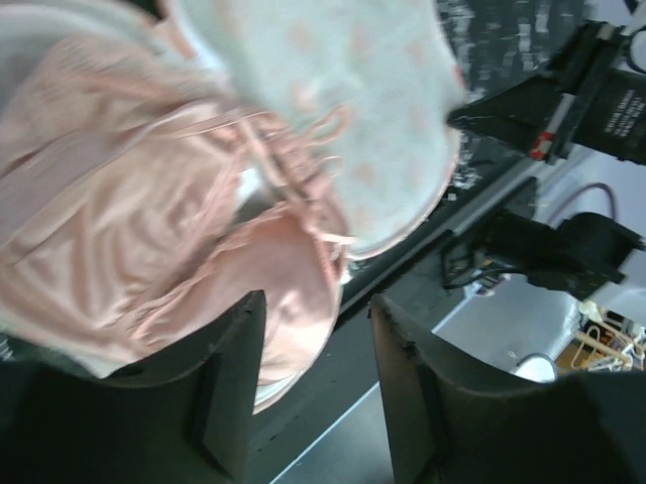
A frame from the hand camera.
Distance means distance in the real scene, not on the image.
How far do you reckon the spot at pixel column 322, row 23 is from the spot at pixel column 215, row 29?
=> 0.080 m
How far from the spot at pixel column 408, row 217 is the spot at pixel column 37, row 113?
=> 0.301 m
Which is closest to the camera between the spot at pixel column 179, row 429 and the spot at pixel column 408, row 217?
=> the spot at pixel column 179, row 429
